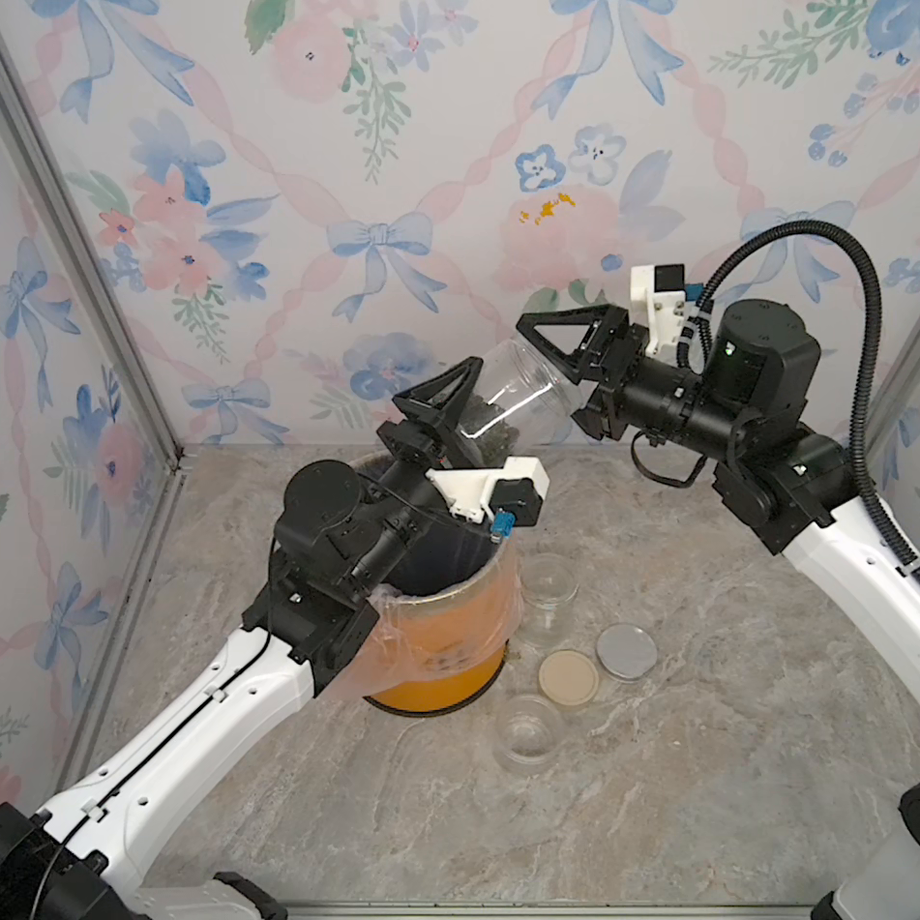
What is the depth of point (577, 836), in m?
0.844
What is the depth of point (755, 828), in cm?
85.2
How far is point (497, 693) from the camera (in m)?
0.954
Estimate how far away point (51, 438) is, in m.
0.943
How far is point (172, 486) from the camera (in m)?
1.226
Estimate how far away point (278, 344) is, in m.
1.110
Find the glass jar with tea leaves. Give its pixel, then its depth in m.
(551, 591), 0.930 m
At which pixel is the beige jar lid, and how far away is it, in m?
(569, 676), 0.958 m
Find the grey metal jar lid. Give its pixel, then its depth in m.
(622, 651), 0.992 m
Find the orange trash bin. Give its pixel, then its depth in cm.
(449, 693), 94.0 cm
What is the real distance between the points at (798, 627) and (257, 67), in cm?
98.9
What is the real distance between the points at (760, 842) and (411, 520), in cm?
59.4
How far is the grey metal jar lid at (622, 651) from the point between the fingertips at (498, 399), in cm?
49.0
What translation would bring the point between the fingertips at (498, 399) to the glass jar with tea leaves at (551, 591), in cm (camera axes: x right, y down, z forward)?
7.8, 19.6, 29.3
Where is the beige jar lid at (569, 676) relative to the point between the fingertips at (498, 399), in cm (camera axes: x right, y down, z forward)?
10.4, 31.2, 32.2
